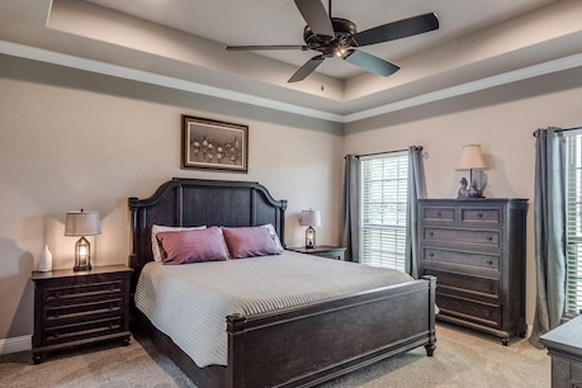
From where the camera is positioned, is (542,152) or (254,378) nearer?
(254,378)

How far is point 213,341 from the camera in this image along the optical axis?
229 cm

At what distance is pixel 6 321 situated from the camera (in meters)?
3.43

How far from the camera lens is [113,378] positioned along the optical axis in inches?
113

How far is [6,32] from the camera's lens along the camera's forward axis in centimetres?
327

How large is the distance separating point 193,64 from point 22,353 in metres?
3.11

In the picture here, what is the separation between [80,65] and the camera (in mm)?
3839

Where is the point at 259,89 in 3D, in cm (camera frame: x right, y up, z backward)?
(-38, 125, -469)

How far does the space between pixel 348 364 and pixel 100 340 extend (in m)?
2.21

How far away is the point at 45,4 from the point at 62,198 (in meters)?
1.71

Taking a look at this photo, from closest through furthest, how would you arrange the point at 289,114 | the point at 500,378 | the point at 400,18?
the point at 500,378 → the point at 400,18 → the point at 289,114

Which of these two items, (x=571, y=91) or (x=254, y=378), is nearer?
(x=254, y=378)

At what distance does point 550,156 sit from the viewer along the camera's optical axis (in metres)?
3.56

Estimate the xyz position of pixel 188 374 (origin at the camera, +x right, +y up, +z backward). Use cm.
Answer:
(-71, -126, -264)

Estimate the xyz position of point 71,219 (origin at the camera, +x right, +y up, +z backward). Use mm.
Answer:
(-1952, -238, -3459)

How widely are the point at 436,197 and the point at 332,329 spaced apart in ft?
8.84

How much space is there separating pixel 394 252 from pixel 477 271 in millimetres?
1507

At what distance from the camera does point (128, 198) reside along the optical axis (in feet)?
13.4

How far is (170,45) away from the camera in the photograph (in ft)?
12.5

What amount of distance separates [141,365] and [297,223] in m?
2.80

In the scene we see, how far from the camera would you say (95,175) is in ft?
12.8

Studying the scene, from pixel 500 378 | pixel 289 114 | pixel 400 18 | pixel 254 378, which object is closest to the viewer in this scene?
pixel 254 378
